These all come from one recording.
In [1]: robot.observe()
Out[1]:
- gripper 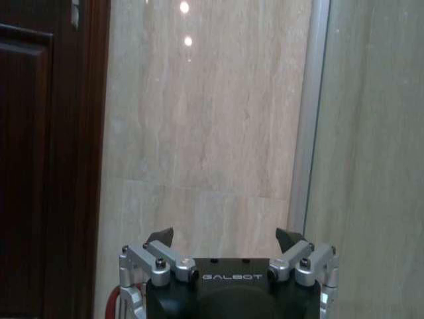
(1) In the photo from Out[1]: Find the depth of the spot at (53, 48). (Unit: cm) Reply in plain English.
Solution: I'd estimate 61.1 centimetres.
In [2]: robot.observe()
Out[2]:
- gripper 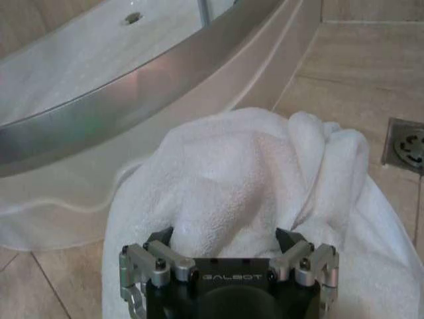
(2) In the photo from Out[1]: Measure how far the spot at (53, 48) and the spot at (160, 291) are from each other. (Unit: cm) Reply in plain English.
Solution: Approximately 71.1 centimetres.
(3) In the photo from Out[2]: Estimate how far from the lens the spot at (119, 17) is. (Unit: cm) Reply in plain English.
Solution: 92.2 centimetres.
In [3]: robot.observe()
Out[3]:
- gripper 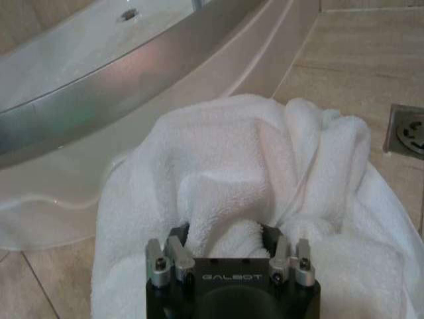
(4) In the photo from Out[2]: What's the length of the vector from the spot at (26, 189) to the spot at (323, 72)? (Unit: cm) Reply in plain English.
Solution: My estimate is 71.4 centimetres.
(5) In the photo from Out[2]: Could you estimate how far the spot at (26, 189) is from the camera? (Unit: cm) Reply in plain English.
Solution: Roughly 39.3 centimetres.
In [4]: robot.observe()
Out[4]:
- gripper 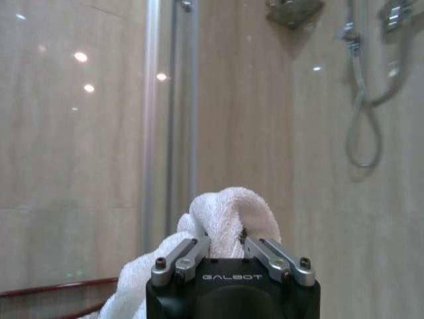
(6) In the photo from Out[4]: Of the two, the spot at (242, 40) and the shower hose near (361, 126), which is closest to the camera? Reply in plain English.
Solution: The shower hose near (361, 126) is in front.
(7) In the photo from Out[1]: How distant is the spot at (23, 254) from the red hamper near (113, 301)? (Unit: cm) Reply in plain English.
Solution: Approximately 37.0 centimetres.
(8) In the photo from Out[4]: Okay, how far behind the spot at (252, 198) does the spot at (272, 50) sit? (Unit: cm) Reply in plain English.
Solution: I'd say 104.8 centimetres.
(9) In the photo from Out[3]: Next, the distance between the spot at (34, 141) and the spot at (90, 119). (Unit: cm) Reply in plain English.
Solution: Looks like 9.4 centimetres.
